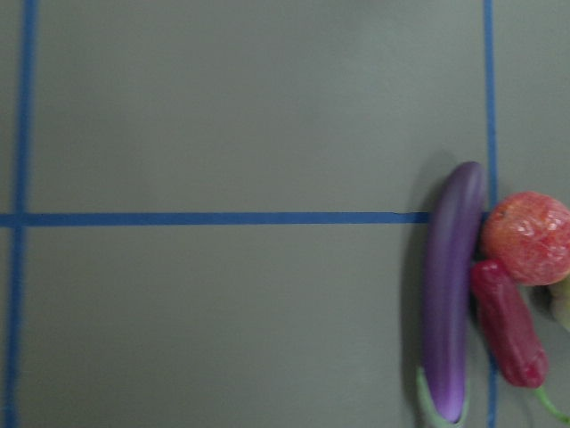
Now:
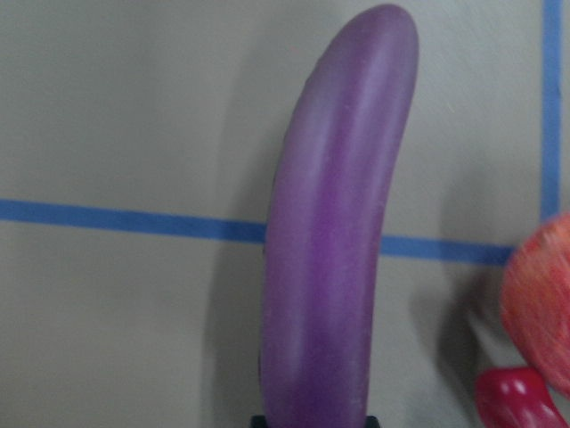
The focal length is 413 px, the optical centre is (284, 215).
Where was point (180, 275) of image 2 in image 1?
[194, 250]
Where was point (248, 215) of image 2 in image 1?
[239, 207]
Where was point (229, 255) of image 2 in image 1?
[227, 235]
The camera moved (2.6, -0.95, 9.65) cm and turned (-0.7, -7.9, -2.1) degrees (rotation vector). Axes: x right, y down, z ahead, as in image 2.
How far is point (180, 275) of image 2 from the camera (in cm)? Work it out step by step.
In image 1: (194, 250)
Lens distortion: small
With the camera's turn undone = (194, 250) rotated by (0.7, 7.9, 2.1) degrees = (251, 242)
Shift in x = 251 - 180 = 71 px
Pixels from centre = 251 - 284 = -33 px
Depth = (focal length * move right - pixels from centre * move ahead) / shift = (413 * 2.6 - (-33) * 9.65) / 71 = (1073.8 - (-318.45)) / 71 = 1392.25 / 71 = 19.6 cm
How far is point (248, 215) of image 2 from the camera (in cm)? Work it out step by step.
In image 1: (239, 207)
Lens distortion: small
With the camera's turn undone = (239, 207) rotated by (0.7, 7.9, 2.1) degrees = (297, 201)
Shift in x = 297 - 248 = 49 px
Pixels from centre = 297 - 284 = 13 px
Depth = (focal length * move right - pixels from centre * move ahead) / shift = (413 * 2.6 - 13 * 9.65) / 49 = (1073.8 - 125.45) / 49 = 948.35 / 49 = 19.4 cm
